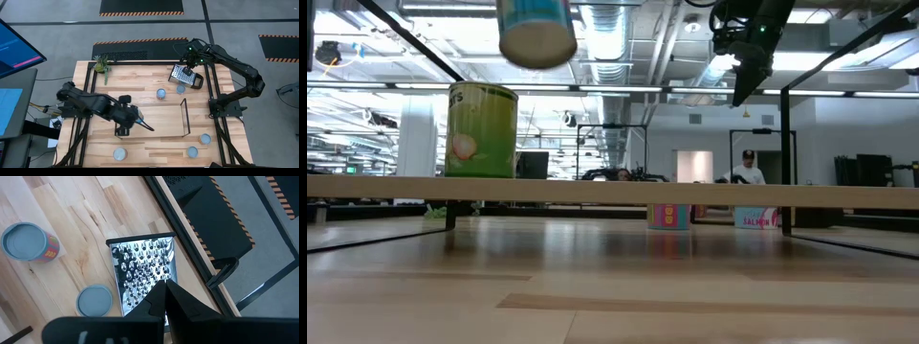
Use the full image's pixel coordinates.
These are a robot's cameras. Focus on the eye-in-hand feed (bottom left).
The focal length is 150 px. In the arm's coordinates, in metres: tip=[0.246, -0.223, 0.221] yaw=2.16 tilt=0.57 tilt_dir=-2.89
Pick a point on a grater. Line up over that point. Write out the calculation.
Grater: at (145, 271)
Where the gripper would land: (138, 287)
Error right in the image ≈ 0.012 m
Error up in the image ≈ 0.027 m
Image right, in the arm's axes = (cos(yaw), sin(yaw)) = (cos(2.16), sin(2.16)) = (-0.556, 0.831)
Image up, in the arm's axes = (-sin(yaw), cos(yaw)) = (-0.831, -0.556)
Move = error right * image right + error up * image up = 0.012 * (-0.556, 0.831) + 0.027 * (-0.831, -0.556) = (-0.029, -0.005) m
Target = tip + move = (0.246, -0.223) + (-0.029, -0.005) = (0.217, -0.228) m
Length of the move = sqrt((-0.029)^2 + (-0.005)^2) = 0.029 m
Lined up before the move (within 0.02 m)? 0.029 >= 0.02, so no
